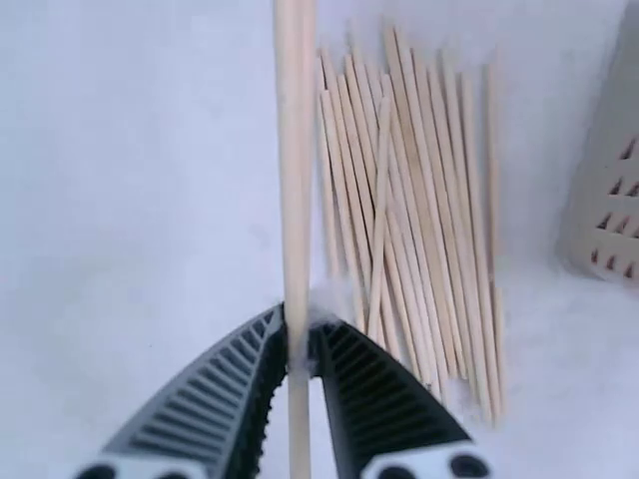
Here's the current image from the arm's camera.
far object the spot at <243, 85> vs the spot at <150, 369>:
spot at <150, 369>
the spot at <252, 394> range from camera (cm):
10
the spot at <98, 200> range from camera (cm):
27
